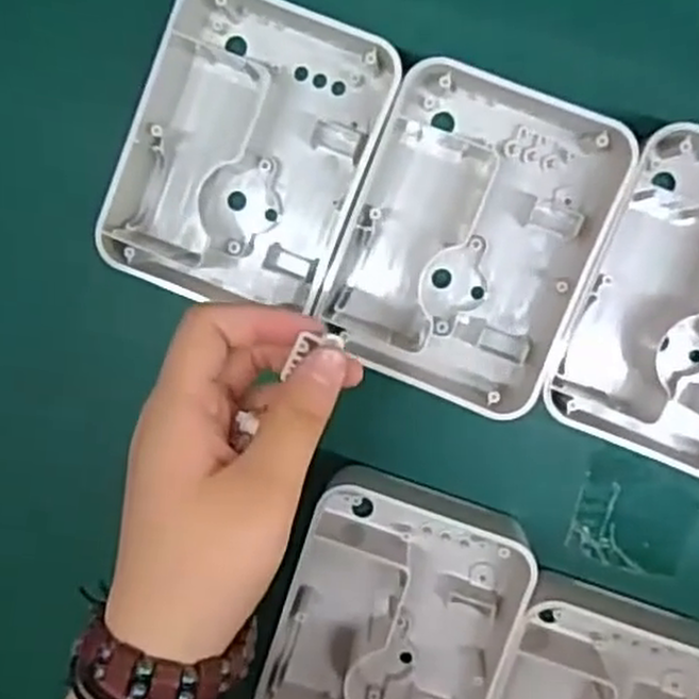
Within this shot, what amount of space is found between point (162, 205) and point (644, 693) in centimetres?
31.6

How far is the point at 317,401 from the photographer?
26.8 cm

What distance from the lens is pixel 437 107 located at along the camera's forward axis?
37.2cm

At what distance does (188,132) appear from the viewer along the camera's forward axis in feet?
1.256

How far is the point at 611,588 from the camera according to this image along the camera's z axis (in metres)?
0.398

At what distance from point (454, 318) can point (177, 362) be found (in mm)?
152

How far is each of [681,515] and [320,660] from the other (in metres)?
0.182

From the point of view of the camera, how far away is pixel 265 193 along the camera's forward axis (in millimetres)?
385

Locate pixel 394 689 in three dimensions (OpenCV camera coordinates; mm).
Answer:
(21, 162, 408)

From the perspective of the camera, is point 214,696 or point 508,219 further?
point 508,219

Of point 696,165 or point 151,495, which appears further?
point 696,165

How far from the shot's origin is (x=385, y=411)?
15.99 inches

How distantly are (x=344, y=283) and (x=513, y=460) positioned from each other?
0.381 ft

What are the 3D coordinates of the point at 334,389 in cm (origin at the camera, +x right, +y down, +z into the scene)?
(-0.5, 1.3, 27.0)

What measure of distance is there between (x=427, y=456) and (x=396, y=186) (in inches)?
5.03

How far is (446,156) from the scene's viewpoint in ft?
1.238

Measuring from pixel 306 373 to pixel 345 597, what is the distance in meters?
0.176

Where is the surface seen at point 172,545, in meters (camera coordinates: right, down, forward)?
(-0.053, 0.058, 0.254)

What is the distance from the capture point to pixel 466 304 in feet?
1.247

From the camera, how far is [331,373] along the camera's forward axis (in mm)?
270

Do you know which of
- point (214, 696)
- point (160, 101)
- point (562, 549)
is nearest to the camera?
point (214, 696)

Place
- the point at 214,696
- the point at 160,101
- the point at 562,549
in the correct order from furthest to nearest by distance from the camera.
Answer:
the point at 562,549, the point at 160,101, the point at 214,696
